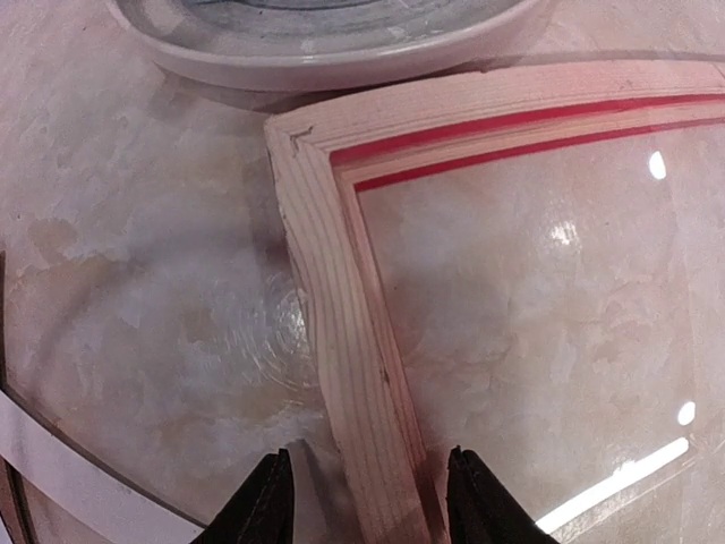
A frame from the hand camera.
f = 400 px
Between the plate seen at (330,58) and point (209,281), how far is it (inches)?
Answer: approx 2.8 inches
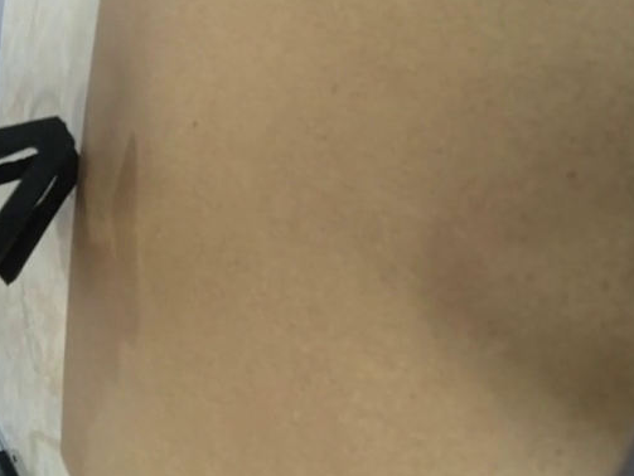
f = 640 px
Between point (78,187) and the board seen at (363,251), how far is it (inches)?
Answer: approx 8.7 inches
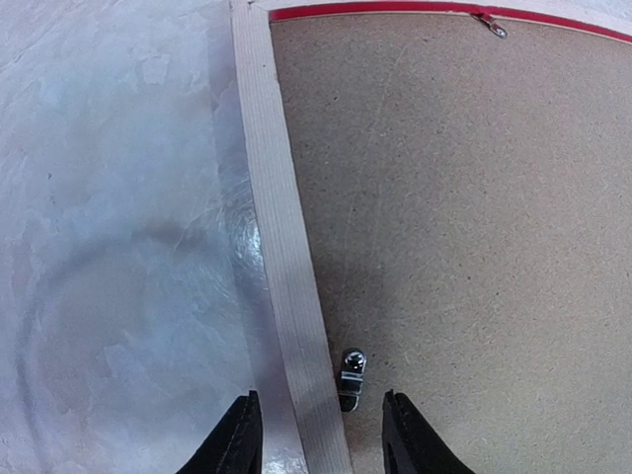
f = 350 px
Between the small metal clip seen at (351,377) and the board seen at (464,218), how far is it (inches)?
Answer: approx 2.9 inches
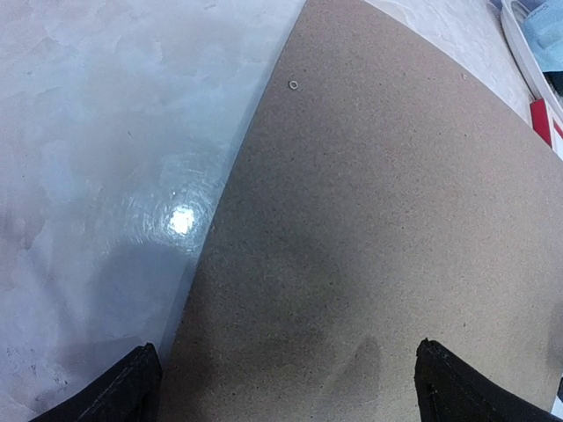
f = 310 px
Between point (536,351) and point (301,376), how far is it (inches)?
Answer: approx 7.6 inches
